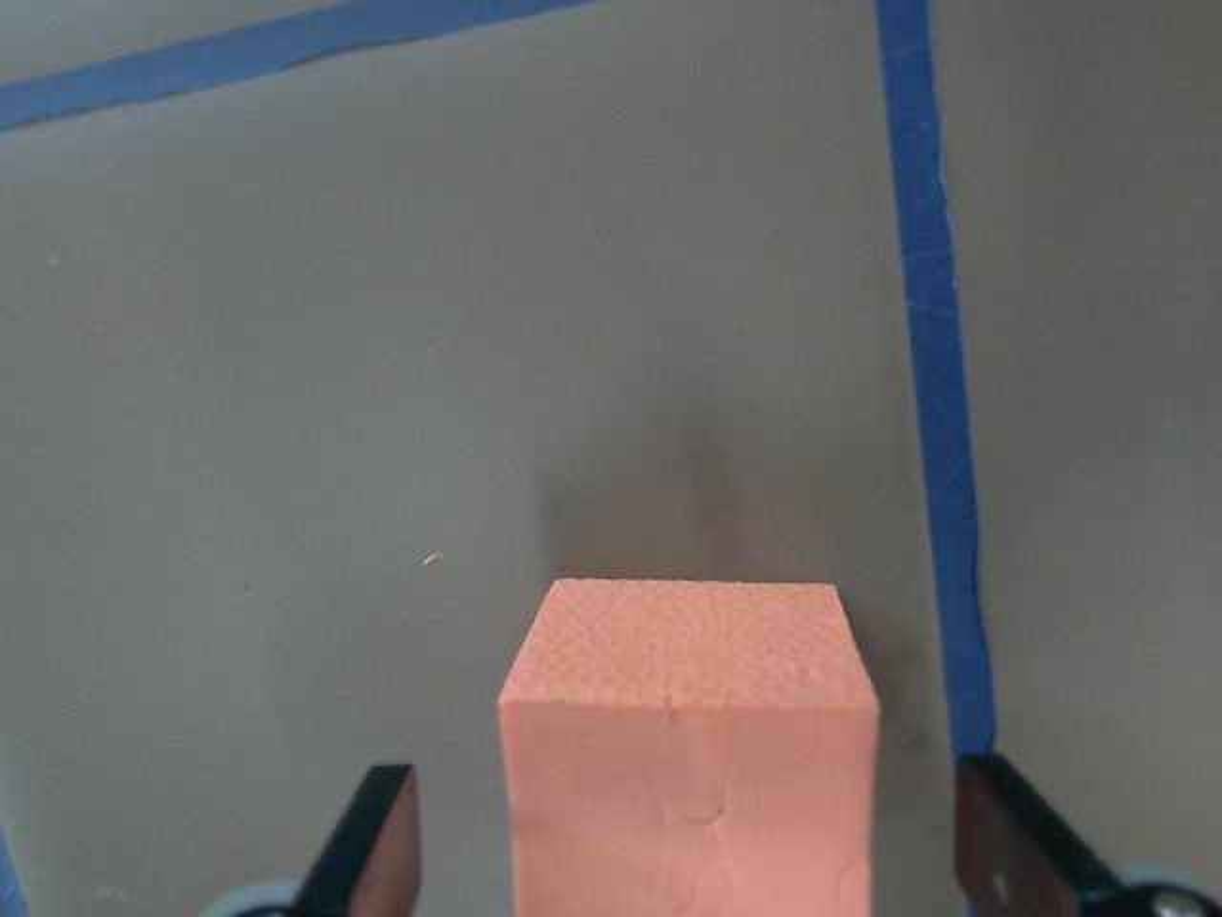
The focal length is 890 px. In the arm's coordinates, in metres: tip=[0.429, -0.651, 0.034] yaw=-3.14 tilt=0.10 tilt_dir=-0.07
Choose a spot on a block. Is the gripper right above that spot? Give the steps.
Block: at (690, 725)
Going straight down, the gripper lands at: (681, 781)
Offset right in the picture: about 0.003 m
Offset up in the picture: about 0.022 m
Picture right, in the arm's axes = (cos(yaw), sin(yaw)) = (cos(-3.14), sin(-3.14)) = (-1.000, -0.002)
Picture up, in the arm's axes = (-sin(yaw), cos(yaw)) = (0.002, -1.000)
Move = offset right * picture right + offset up * picture up = 0.003 * (-1.000, -0.002) + 0.022 * (0.002, -1.000) = (-0.003, -0.022) m
Goal = tip + move = (0.429, -0.651) + (-0.003, -0.022) = (0.426, -0.673) m
Length of the move = sqrt((-0.003)^2 + (-0.022)^2) = 0.022 m
Lined up (within 0.02 m)? 0.022 >= 0.02, so no
